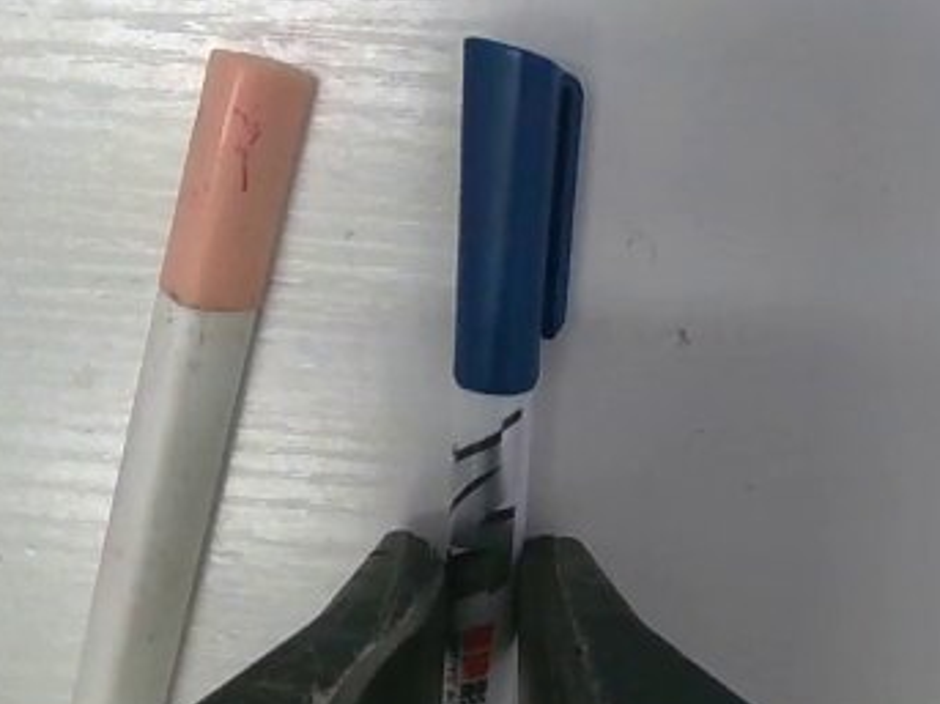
How wide does the hand have to open to take the blue cap located at <522, 102> in mm? -> 14 mm
The blue cap located at <522, 102>, length end to end in mm? -> 40 mm
The peach-capped pen located at <253, 110> — depth in mm? -> 127 mm
how far between the blue cap located at <522, 102> and the peach-capped pen located at <253, 110>
Measure in mm. -> 32 mm
